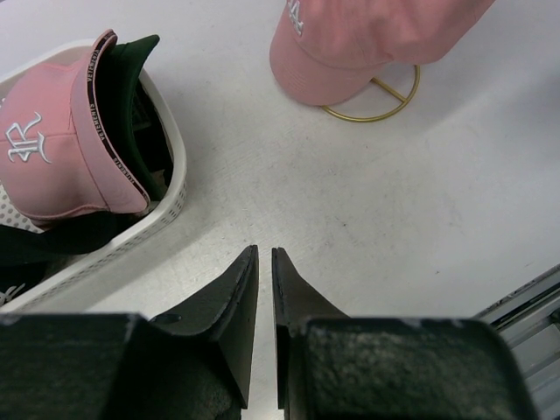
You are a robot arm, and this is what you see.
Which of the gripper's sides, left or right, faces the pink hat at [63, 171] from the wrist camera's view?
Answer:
left
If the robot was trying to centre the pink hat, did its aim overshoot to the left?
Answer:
no
